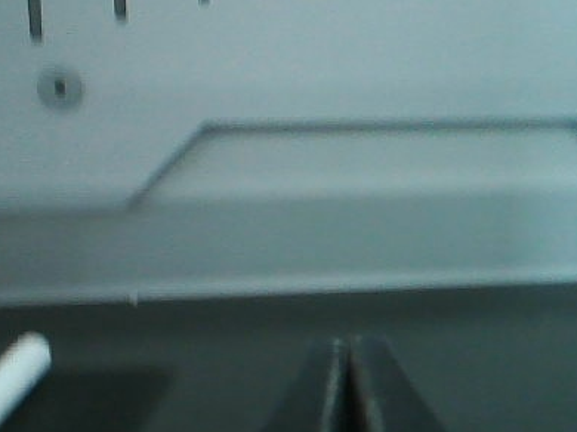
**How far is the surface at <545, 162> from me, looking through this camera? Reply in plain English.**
From the lens, the surface at <545, 162> is about 100.6 centimetres away.

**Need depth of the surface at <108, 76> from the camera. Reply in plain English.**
The surface at <108, 76> sits 94.5 centimetres from the camera.

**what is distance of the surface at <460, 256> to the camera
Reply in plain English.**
The distance between the lens and the surface at <460, 256> is 104.2 centimetres.

